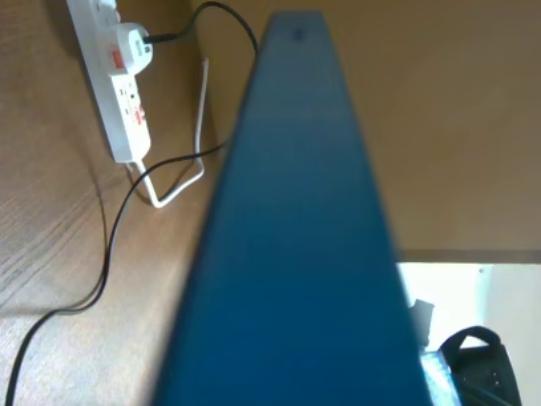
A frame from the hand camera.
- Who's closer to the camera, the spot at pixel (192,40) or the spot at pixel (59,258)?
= spot at pixel (59,258)
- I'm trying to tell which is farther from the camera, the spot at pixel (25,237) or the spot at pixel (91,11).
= spot at pixel (91,11)
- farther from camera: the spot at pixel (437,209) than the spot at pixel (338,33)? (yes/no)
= Yes
